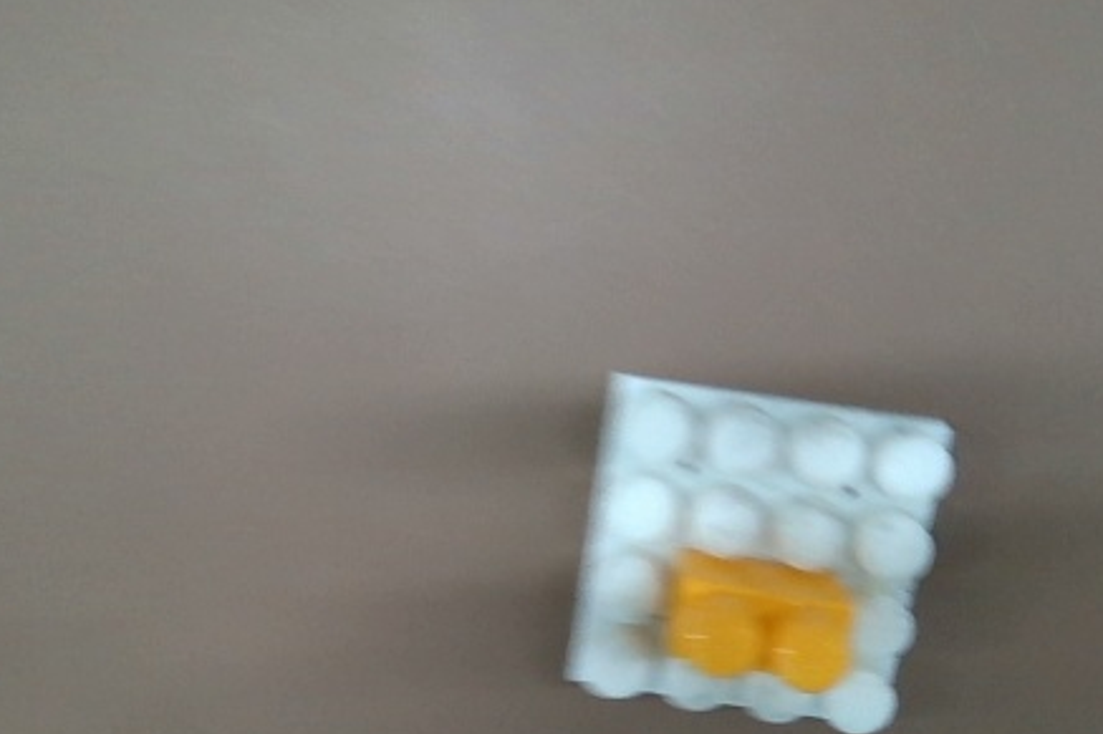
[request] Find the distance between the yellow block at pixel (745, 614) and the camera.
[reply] approximately 34 cm
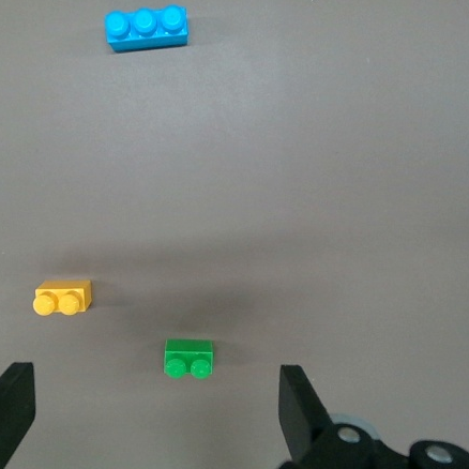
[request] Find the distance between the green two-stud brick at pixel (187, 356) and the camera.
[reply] approximately 53 cm
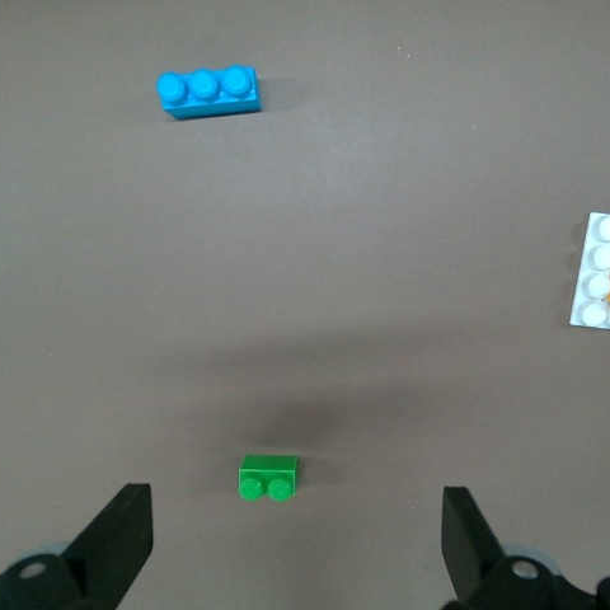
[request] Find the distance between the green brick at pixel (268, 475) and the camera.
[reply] approximately 54 cm
